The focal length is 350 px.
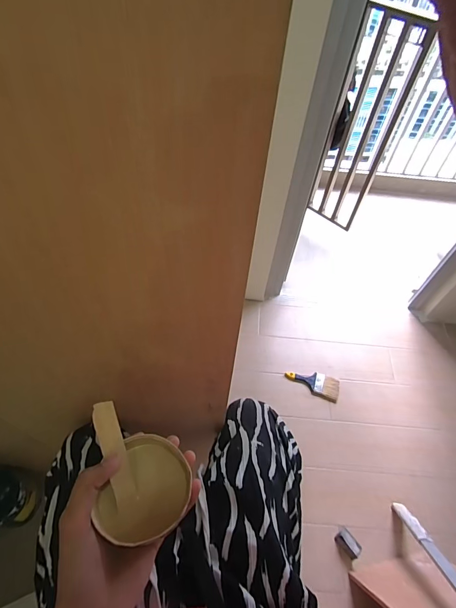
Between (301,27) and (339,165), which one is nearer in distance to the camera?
(301,27)

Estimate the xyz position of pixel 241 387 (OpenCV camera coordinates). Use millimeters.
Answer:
(59, 376, 1571)

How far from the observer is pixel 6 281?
2.056ft

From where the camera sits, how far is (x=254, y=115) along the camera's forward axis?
193mm

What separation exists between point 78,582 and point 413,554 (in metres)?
1.375

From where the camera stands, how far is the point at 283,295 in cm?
189.9

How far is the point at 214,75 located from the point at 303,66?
38.75 inches

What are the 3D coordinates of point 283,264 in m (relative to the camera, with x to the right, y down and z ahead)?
(0.264, -0.186, 1.663)

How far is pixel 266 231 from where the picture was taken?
4.670 feet

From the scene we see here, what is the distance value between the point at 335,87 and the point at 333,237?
3.329 ft

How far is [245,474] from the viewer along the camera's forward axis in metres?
0.587

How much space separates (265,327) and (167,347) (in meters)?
1.355

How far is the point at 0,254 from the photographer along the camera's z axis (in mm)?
617

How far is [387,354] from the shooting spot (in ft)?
5.467

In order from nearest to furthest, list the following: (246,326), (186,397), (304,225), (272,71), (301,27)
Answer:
(272,71) < (186,397) < (301,27) < (246,326) < (304,225)

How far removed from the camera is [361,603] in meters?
1.131

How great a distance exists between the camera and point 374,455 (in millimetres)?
1406

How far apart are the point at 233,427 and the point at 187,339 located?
0.327 meters

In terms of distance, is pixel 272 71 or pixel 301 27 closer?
pixel 272 71

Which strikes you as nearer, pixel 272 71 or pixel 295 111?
pixel 272 71

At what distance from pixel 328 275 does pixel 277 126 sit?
42.92 inches

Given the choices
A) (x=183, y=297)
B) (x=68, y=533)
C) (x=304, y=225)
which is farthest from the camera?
(x=304, y=225)

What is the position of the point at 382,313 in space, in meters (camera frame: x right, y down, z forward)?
(0.845, 0.052, 1.922)
